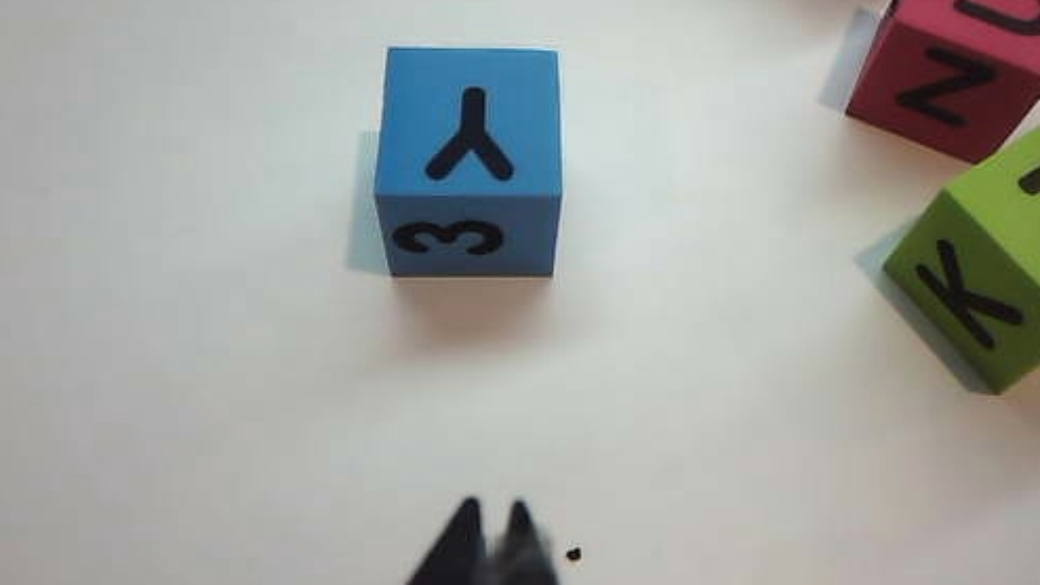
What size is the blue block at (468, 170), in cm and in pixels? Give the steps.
Physical span ≈ 6.8 cm
Edges: (468, 49), (468, 274)
Span in the image = 274 − 49 = 225 px
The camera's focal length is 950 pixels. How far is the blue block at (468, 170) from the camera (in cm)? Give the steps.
Depth = focal length × physical span ÷ span in the image = 950 × 6.8 ÷ 225 = 28.7 cm
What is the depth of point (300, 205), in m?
0.303
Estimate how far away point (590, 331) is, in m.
0.288
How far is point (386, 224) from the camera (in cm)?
26.4
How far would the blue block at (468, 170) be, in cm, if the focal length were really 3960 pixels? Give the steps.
Depth = focal length × physical span ÷ span in the image = 3960 × 6.8 ÷ 225 = 119.7 cm
